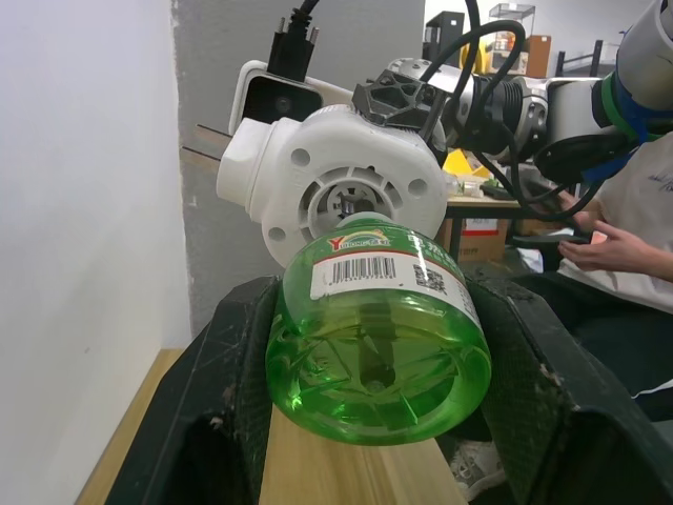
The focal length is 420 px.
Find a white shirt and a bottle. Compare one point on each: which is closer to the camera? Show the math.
White shirt: at (636, 199), depth ≈ 94.9 cm
Bottle: at (380, 358), depth ≈ 7.5 cm
Compare the depths: 7.5 < 94.9
Closer: bottle
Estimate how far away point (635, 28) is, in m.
0.258
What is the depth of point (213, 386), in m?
0.060
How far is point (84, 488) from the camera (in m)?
0.318
